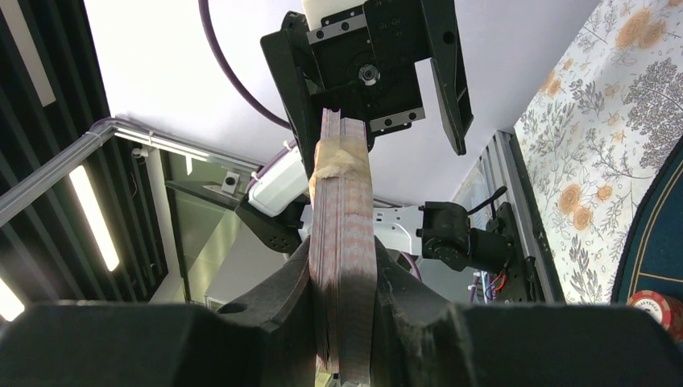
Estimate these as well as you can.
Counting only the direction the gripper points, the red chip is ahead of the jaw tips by 2.7 cm.
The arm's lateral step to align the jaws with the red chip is 25.2 cm to the right.
